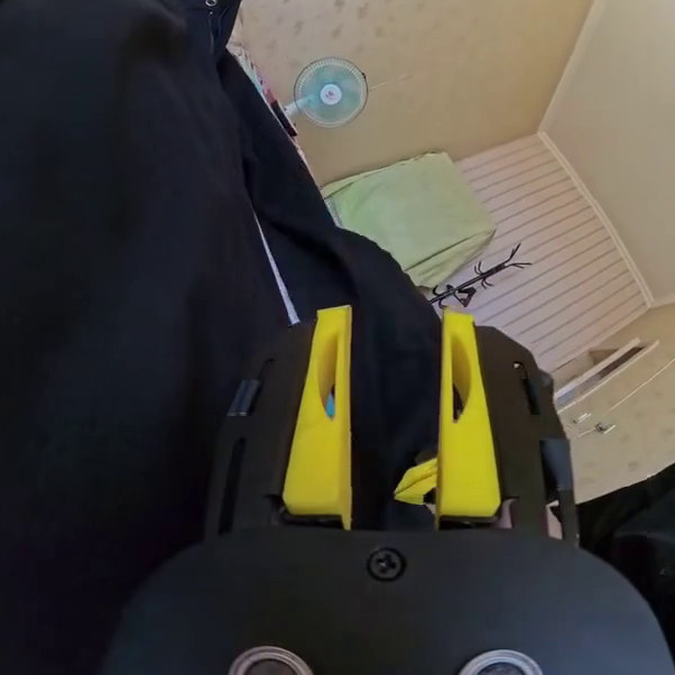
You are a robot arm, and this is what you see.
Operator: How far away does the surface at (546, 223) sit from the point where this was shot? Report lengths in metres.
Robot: 2.35
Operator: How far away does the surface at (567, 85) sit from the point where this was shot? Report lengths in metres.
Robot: 1.72
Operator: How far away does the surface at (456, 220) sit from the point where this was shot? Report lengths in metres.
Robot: 2.31
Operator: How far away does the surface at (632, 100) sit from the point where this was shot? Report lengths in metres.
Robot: 1.21
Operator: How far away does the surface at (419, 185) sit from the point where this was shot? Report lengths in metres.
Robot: 2.38
